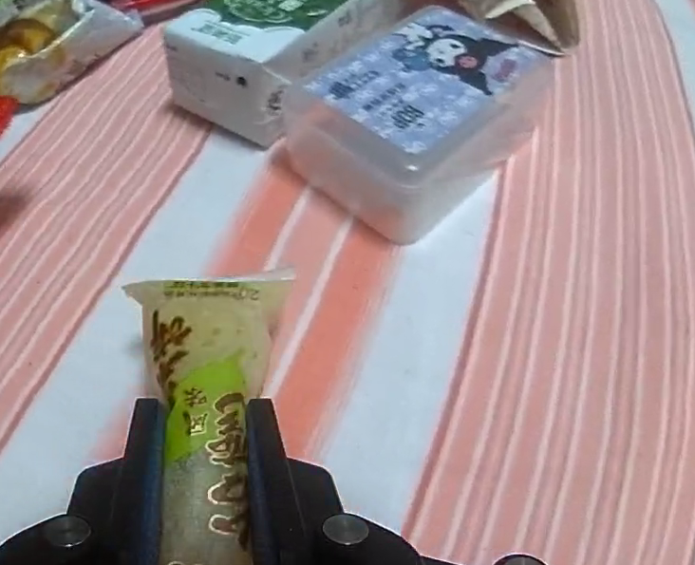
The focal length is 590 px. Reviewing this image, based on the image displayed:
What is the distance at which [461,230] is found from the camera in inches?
7.47

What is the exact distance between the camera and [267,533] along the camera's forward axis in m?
0.080

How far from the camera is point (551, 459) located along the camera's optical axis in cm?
14.7

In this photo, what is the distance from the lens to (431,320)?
0.562 feet

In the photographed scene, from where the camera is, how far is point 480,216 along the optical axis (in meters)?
0.193

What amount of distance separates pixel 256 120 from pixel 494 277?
9.8cm

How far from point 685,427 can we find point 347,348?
10.6 centimetres

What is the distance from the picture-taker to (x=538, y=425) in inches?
6.00

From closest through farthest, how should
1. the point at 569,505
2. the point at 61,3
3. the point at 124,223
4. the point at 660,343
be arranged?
1. the point at 569,505
2. the point at 660,343
3. the point at 124,223
4. the point at 61,3

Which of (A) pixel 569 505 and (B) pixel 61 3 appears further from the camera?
(B) pixel 61 3

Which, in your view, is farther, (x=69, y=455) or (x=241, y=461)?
(x=69, y=455)

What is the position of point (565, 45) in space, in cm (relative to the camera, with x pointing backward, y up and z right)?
(-24.7, 10.7, 10.8)

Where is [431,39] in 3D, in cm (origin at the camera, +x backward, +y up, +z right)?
(-19.9, 8.6, 3.4)

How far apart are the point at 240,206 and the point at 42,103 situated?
0.411ft

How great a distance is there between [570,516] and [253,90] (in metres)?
0.164

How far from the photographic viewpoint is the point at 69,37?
0.735 feet

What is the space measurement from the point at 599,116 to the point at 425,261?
110 mm

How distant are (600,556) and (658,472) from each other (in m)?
0.029

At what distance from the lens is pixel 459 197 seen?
193 mm

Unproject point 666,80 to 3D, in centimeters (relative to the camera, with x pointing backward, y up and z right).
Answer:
(-23.6, 9.0, 15.7)

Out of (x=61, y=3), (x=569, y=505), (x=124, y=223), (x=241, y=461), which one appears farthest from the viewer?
(x=61, y=3)

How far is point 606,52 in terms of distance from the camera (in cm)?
24.8

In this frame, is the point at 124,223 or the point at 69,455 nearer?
the point at 69,455
